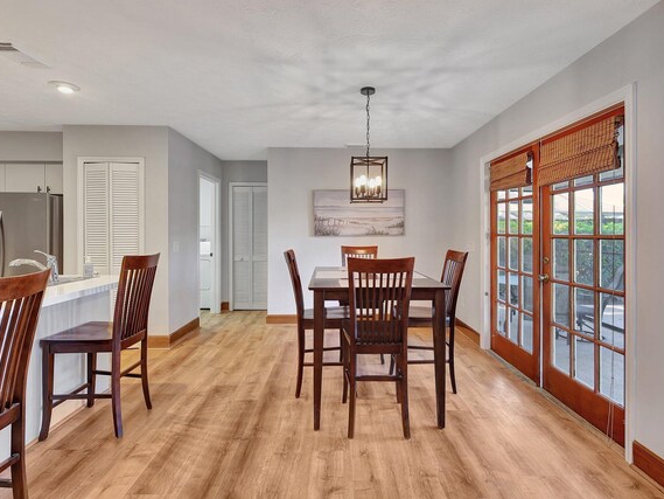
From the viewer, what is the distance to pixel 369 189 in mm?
3280

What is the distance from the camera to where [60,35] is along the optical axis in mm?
2407

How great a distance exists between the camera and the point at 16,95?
343 cm

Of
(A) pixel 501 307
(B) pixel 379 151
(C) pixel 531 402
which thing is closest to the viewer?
(C) pixel 531 402

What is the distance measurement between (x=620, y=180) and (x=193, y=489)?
274 cm

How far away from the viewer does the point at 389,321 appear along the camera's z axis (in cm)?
232

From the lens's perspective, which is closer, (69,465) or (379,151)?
(69,465)

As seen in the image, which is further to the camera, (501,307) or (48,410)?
(501,307)

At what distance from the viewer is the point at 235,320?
5.62 metres

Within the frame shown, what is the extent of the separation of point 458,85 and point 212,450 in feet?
9.90

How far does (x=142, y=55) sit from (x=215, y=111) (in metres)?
1.17

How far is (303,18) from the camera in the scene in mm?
2163

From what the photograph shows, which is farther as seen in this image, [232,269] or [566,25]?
[232,269]

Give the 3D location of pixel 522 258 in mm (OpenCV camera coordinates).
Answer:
(1647, 80, 3408)

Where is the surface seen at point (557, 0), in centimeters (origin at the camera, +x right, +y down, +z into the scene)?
(112, -124, 196)

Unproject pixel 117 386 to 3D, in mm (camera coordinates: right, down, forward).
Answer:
(-1235, 786, 2329)

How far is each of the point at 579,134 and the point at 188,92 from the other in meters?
2.92

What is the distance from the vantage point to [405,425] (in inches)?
90.0

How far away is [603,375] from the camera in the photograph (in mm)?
2361

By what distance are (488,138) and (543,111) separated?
1077 mm

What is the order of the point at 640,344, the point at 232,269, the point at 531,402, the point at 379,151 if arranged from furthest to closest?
1. the point at 232,269
2. the point at 379,151
3. the point at 531,402
4. the point at 640,344

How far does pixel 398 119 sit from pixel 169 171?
2474 mm

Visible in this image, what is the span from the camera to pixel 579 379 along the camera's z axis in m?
2.59
